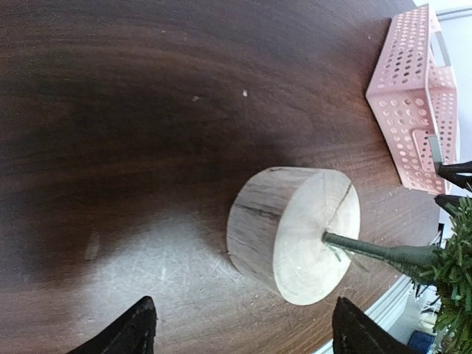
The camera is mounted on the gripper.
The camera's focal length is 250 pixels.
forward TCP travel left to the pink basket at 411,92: 171 millimeters.
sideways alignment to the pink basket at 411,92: Right: 178 millimeters.
